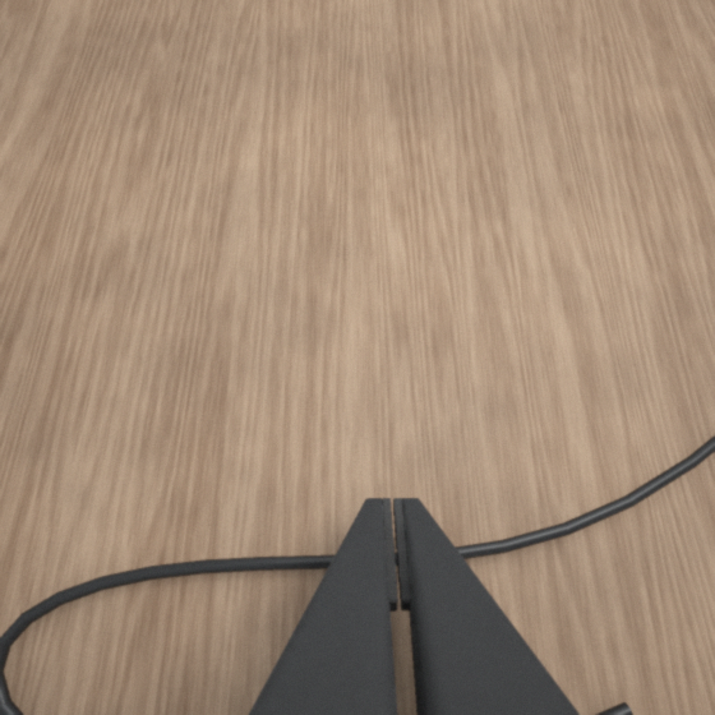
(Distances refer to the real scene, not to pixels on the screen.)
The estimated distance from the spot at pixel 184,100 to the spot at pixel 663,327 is 8.2 inches.
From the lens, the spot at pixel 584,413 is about 6.8 inches away.
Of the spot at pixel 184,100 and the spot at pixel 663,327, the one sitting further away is the spot at pixel 184,100.
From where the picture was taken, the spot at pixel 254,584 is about 5.8 inches away.
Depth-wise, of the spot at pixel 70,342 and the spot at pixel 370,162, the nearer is the spot at pixel 70,342.
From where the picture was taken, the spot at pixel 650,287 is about 7.7 inches away.
